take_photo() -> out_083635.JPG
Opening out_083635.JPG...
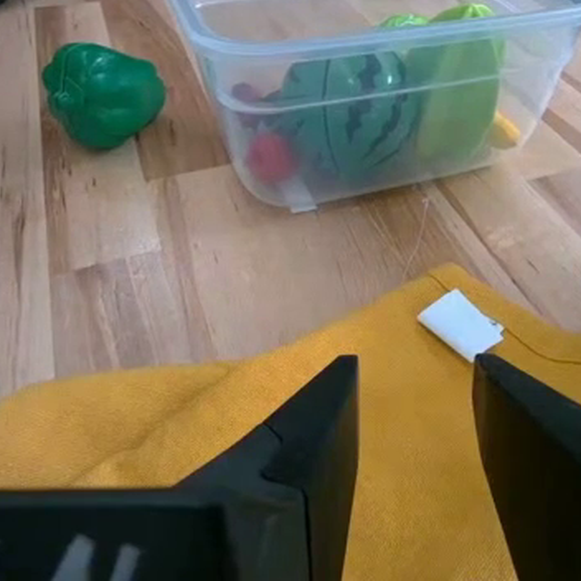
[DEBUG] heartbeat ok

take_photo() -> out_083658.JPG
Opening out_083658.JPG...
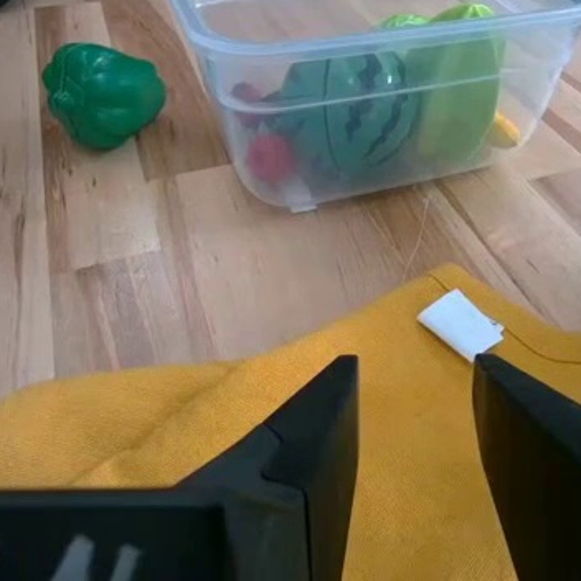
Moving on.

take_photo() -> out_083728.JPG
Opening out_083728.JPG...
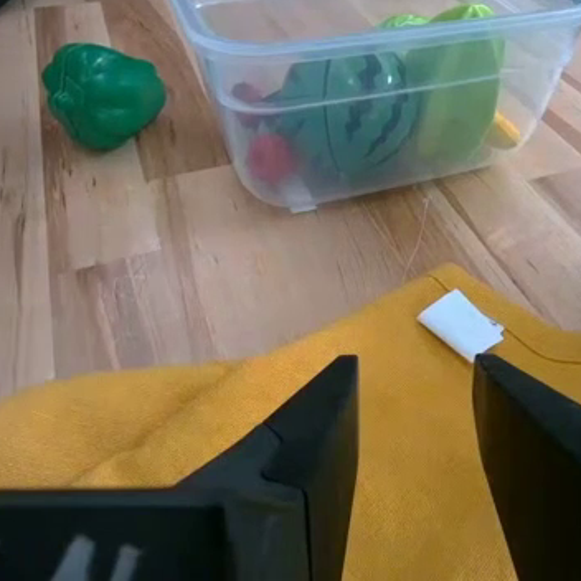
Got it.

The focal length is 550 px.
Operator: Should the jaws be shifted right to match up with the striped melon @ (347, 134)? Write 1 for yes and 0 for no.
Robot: 0
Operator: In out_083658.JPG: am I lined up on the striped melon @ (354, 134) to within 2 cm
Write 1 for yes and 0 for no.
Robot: 0
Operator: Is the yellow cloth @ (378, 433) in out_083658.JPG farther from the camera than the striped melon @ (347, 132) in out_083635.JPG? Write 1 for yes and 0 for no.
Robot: 0
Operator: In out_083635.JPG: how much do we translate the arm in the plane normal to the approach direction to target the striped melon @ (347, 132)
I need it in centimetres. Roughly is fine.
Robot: left: 2 cm and up: 4 cm
